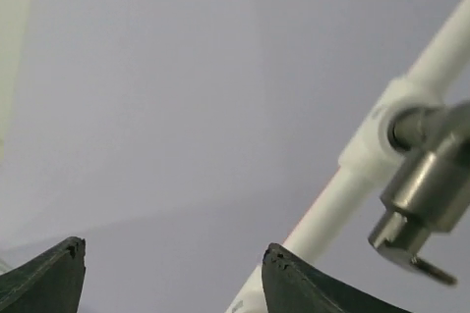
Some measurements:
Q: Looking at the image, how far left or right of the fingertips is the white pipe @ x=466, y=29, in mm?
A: 163 mm to the right.
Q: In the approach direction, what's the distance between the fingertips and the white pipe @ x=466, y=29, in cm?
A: Roughly 13.0 cm.
